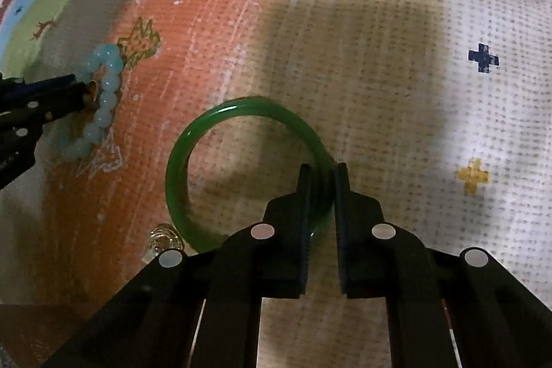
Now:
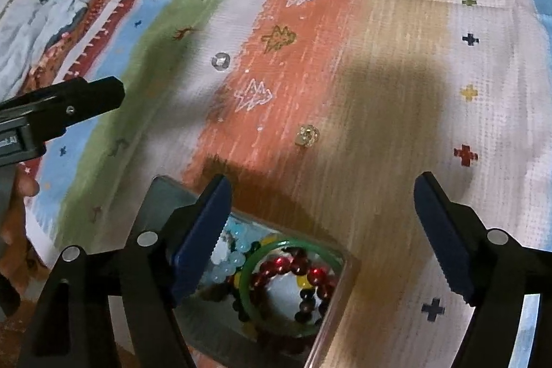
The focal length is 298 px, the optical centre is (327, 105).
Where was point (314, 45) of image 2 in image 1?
[184, 56]
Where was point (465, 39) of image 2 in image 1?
[474, 57]
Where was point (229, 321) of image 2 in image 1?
out of view
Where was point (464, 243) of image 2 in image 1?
on the gripper
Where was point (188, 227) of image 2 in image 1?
on the gripper
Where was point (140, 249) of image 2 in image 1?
on the gripper
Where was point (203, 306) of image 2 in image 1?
out of view
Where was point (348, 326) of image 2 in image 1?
out of view
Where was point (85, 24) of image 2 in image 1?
out of view
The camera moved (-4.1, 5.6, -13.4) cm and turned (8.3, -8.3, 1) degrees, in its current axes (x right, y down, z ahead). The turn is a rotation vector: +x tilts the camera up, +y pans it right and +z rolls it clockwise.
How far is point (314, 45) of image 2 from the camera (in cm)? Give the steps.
Same point in image 1: (184, 56)
Lens distortion: too large to triangulate
Depth ~ 28.6 cm
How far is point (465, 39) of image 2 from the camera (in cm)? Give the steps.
Same point in image 1: (474, 57)
Lens distortion: too large to triangulate
Depth ~ 25.4 cm
